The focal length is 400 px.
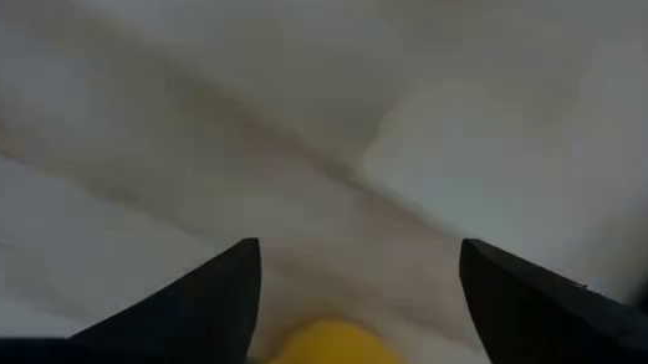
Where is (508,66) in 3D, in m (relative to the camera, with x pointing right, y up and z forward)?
(0.068, 0.043, 0.149)

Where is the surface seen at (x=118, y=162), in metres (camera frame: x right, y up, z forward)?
(-0.067, 0.007, 0.133)

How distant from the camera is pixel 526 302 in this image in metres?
0.077

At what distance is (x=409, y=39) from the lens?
13.9 cm

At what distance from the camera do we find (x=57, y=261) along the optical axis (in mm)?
139

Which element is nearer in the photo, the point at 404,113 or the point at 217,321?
the point at 217,321

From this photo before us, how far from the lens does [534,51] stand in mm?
150

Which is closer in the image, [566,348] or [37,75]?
[566,348]

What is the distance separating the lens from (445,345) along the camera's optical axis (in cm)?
19.0

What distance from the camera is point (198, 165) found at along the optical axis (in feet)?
0.454

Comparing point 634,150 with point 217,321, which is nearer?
point 217,321

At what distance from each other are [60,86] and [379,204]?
0.114m

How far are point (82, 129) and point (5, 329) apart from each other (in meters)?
0.080

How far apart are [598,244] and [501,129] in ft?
0.276

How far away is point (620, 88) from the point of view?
0.163m

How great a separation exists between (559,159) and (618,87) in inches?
1.44

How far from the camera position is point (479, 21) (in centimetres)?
14.2

